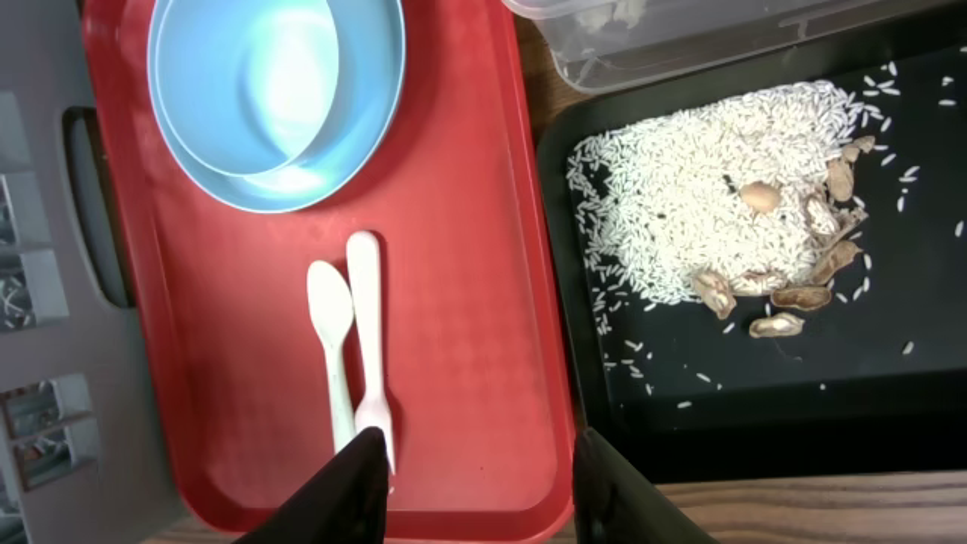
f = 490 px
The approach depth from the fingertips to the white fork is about 20.8 cm.
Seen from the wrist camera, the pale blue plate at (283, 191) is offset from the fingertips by 12.7 cm left.
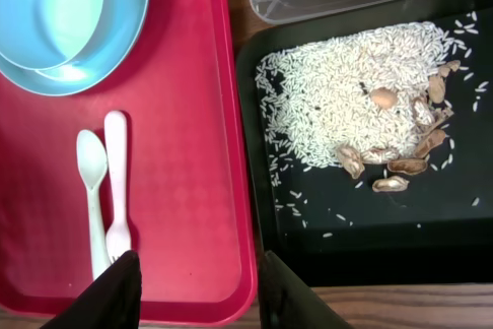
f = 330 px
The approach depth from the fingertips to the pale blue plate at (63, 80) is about 23.5 cm.
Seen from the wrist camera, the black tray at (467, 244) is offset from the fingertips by 19.8 cm right.
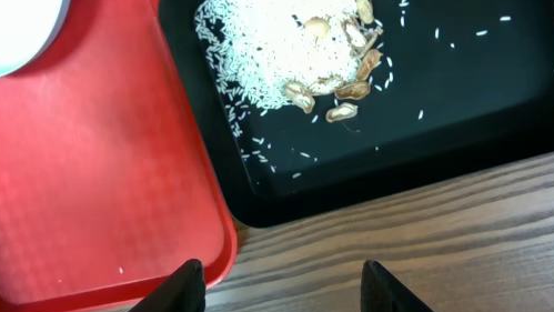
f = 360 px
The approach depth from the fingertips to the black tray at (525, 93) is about 17.6 cm.
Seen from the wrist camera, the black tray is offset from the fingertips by 17.2 cm right.
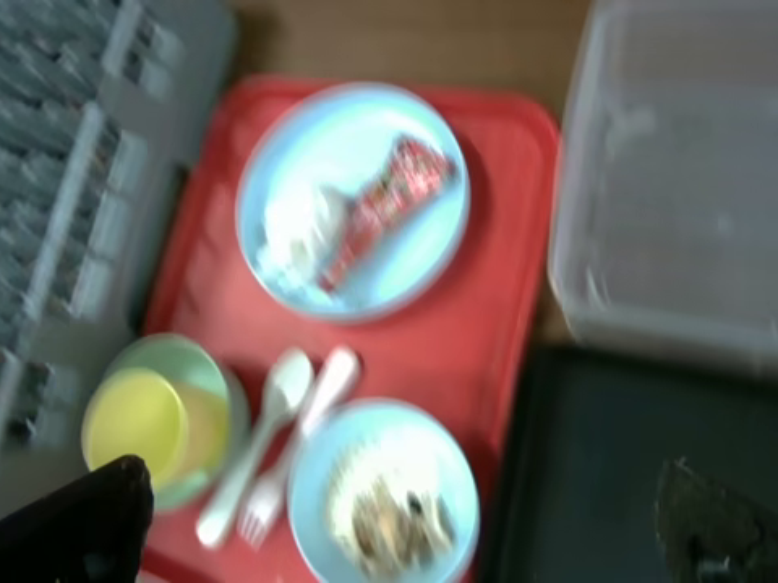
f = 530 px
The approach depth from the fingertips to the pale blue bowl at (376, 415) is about 20.1 cm.
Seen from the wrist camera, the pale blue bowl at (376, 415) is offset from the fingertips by 1.7 cm left.
